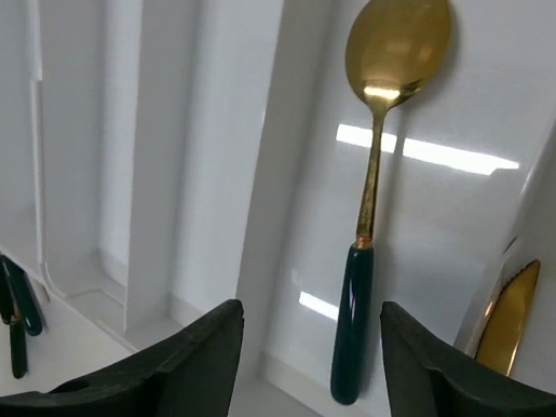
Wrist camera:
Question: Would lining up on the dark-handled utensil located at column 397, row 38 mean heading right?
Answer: Yes.

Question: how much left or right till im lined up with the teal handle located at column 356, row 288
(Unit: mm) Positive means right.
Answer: 19

